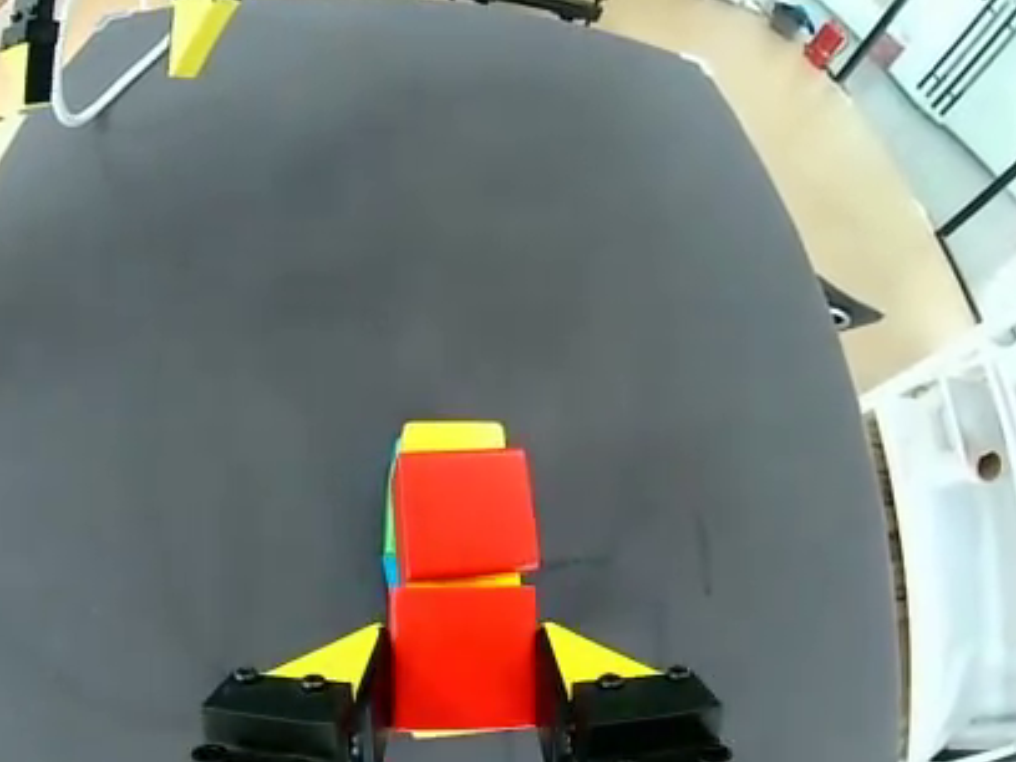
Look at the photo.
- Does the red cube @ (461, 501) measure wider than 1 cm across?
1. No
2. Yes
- 2. Yes
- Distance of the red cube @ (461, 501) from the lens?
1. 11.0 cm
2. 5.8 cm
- 1. 11.0 cm
